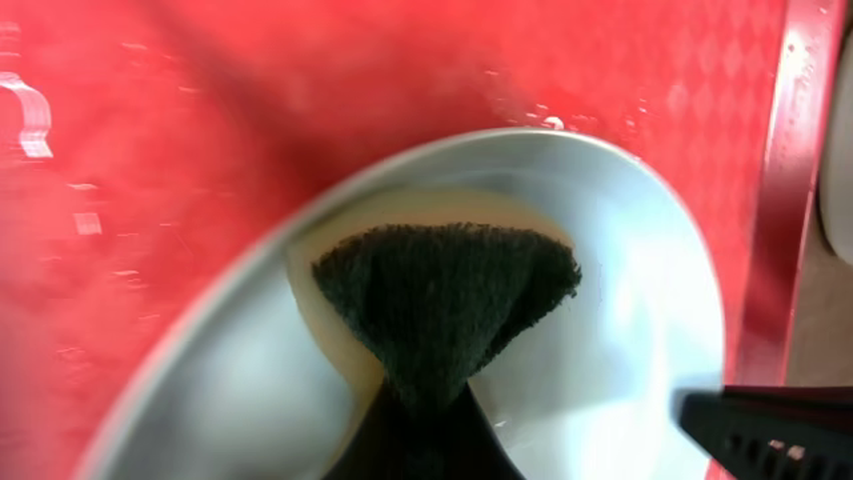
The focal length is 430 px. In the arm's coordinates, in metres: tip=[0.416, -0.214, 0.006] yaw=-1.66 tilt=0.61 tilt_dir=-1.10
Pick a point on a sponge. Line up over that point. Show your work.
Sponge: pixel (447, 300)
Spot straight below the gripper: (393, 368)
Offset right in the image: about -0.002 m
Offset up in the image: about 0.024 m
Image right, in the arm's axes = (cos(yaw), sin(yaw)) = (cos(-1.66), sin(-1.66)) = (-0.089, -0.996)
Image up, in the arm's axes = (-sin(yaw), cos(yaw)) = (0.996, -0.089)
Move = offset right * image right + offset up * image up = -0.002 * (-0.089, -0.996) + 0.024 * (0.996, -0.089) = (0.024, 0.000) m
New position = tip + move = (0.416, -0.214) + (0.024, 0.000) = (0.440, -0.214) m
Distance to move = sqrt(0.024^2 + 0.000^2) = 0.024 m
Already lined up (within 0.02 m)? 0.024 >= 0.02, so no
